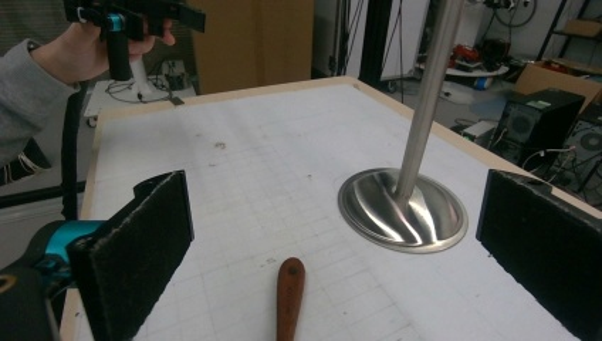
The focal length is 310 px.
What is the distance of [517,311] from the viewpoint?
25.4cm

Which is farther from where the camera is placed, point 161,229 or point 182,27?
point 182,27

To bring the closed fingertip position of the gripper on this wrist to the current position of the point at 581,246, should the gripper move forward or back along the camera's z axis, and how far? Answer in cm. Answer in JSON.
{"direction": "back", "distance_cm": 5.2}

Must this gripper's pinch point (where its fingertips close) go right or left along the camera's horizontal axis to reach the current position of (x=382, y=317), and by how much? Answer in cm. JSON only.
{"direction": "right", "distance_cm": 5.7}

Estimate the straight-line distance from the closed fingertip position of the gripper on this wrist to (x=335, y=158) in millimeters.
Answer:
341

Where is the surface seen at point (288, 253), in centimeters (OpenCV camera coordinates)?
(-1.2, 8.2, 30.1)

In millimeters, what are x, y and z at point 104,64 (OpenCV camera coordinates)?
(-251, -134, 391)

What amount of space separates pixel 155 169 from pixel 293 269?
258 mm

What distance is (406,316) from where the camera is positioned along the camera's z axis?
0.25 metres

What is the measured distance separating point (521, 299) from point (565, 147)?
1551 millimetres

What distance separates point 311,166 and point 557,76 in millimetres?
2506

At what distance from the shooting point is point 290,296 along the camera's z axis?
0.809ft

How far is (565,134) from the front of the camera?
5.106 ft

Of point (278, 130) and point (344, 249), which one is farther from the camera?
point (278, 130)

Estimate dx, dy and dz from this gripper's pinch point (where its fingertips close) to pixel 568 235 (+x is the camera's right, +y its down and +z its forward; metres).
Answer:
(0.046, 0.007, -0.049)

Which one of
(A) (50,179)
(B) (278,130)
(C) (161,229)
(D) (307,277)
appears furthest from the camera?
(A) (50,179)

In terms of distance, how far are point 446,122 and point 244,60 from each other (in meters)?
1.41

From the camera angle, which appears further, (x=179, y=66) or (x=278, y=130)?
(x=179, y=66)

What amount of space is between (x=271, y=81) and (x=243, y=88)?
19.6cm

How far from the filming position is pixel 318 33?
238.1 cm

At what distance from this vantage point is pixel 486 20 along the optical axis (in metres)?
3.02

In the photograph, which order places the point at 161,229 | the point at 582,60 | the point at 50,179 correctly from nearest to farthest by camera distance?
the point at 161,229, the point at 50,179, the point at 582,60

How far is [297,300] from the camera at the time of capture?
0.24 metres

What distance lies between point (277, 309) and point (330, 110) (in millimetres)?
428

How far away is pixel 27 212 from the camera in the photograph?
126.6 cm

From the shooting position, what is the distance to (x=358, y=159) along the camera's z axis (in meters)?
0.45

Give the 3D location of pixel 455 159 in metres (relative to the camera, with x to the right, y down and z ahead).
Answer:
(0.227, -0.015, 0.452)
